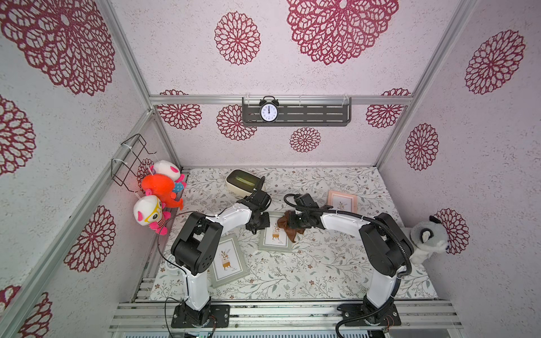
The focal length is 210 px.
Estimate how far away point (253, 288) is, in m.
0.824
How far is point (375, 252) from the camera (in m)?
0.510
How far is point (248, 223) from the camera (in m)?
0.697
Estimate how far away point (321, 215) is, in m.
0.693
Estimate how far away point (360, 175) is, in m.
1.206
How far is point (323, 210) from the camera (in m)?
0.716
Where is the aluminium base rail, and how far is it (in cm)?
(244, 314), 76.7 cm
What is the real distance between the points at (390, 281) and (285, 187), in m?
0.690
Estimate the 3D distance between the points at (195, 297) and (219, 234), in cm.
23.4
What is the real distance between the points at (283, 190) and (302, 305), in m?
0.552
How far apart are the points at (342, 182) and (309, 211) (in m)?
0.495
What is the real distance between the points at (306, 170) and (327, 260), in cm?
52.9
